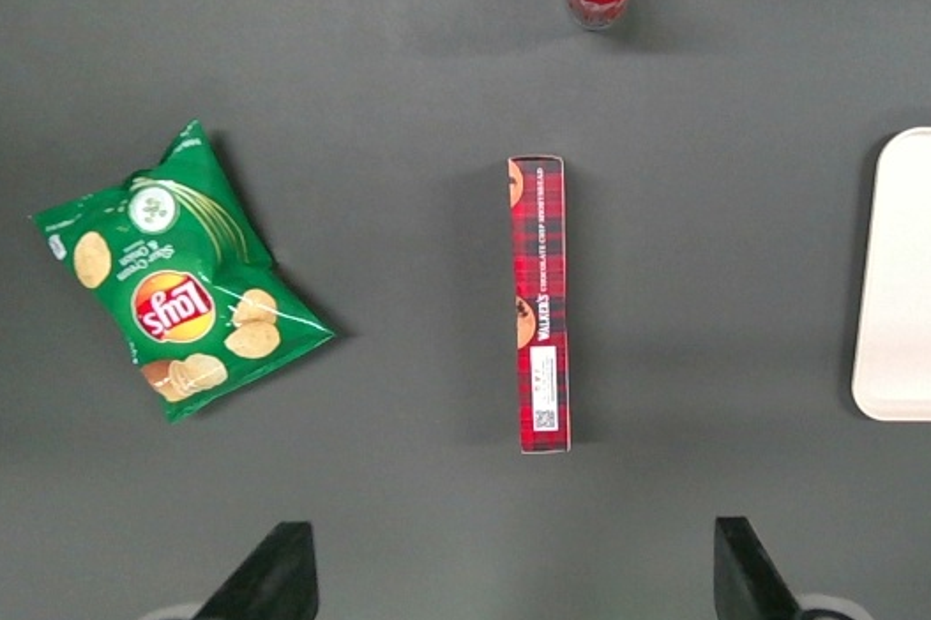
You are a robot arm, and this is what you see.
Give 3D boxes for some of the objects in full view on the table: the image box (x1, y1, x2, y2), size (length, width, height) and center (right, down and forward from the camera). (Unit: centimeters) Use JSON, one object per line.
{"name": "green chip bag", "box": [35, 120, 334, 422], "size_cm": [18.8, 13.7, 8.2], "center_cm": [-21.4, -2.7, 57.6]}

